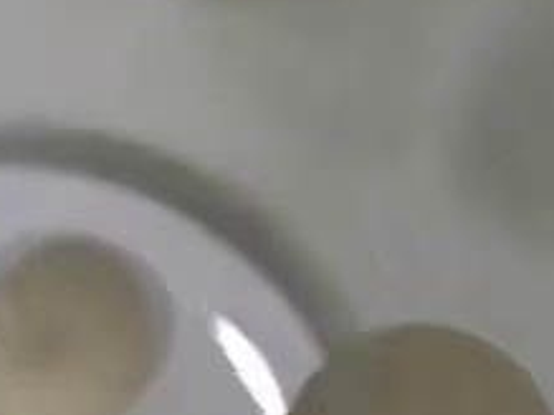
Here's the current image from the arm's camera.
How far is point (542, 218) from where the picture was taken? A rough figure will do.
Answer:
about 47 centimetres
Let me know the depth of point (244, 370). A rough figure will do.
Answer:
about 43 centimetres
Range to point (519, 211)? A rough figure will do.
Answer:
about 46 centimetres
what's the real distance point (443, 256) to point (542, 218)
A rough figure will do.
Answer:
about 6 centimetres
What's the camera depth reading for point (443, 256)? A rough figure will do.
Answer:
about 45 centimetres
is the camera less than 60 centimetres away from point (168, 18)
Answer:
yes
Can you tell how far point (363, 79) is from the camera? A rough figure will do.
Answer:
about 45 centimetres
